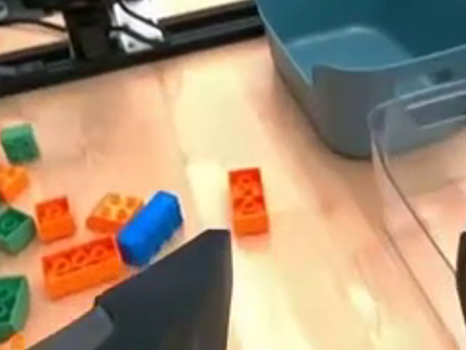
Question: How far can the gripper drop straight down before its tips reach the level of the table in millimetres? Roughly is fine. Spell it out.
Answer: Three hundred thirty-nine millimetres

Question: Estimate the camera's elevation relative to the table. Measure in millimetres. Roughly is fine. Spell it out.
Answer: Four hundred twenty-five millimetres

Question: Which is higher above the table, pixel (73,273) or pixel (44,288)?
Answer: Pixel (73,273)

